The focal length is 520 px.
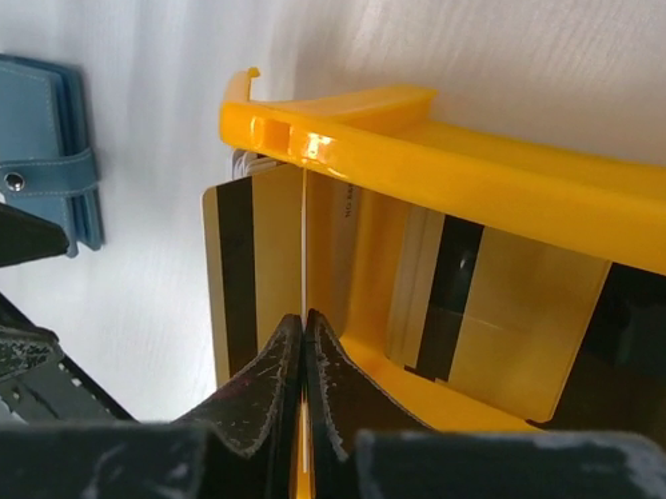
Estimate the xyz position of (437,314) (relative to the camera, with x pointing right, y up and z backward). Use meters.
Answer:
(0.037, -0.023, -0.188)

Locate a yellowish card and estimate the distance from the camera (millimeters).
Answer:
[272,251], 162 millimeters

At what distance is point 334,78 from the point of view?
18.9cm

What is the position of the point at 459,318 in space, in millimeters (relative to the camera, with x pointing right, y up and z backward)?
(44, -24, -184)

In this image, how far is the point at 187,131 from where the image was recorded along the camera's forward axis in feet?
0.782

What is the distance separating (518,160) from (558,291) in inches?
1.81

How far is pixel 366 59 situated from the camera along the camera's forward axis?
0.591 ft

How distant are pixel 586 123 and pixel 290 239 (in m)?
0.093

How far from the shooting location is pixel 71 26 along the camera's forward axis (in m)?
0.257

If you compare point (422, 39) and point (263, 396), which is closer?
point (263, 396)

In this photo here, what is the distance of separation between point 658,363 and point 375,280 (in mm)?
92

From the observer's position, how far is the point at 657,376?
160 millimetres

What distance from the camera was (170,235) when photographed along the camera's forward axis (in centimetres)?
27.2

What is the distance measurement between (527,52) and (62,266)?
0.314 meters

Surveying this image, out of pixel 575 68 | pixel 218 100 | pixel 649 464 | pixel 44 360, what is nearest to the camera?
pixel 649 464

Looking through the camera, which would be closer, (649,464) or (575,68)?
(649,464)

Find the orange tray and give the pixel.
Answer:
(493, 156)

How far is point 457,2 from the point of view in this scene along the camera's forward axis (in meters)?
0.158

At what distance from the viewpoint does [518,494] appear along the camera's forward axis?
32mm
